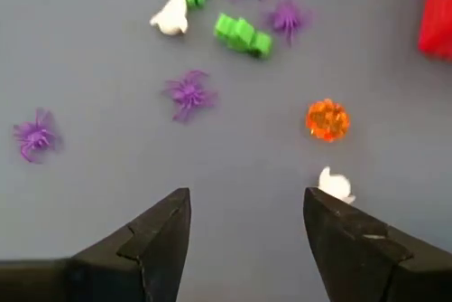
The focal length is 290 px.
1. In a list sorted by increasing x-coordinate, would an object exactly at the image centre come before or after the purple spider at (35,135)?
After
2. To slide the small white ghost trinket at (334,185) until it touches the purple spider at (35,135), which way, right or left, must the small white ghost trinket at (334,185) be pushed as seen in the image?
Left
